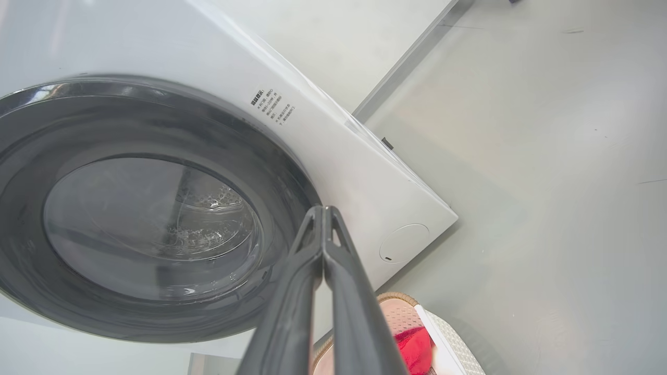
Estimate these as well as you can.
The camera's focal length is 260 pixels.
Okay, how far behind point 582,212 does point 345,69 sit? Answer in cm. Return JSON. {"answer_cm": 47.1}
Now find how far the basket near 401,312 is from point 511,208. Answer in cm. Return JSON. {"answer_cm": 28.5}
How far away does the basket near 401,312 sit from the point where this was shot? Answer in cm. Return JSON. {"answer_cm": 43.7}
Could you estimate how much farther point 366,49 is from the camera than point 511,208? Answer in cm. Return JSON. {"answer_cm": 35.8}
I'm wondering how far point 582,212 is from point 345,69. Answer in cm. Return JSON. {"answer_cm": 75.4}
